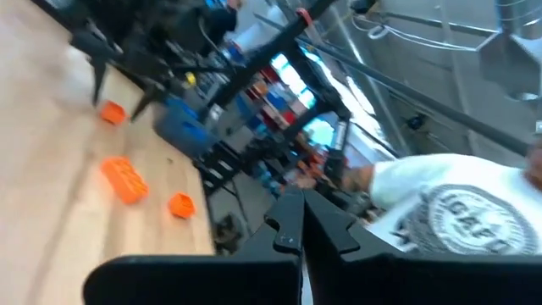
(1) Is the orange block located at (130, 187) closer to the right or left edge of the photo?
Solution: left
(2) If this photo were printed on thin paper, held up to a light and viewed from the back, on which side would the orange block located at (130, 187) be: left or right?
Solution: right
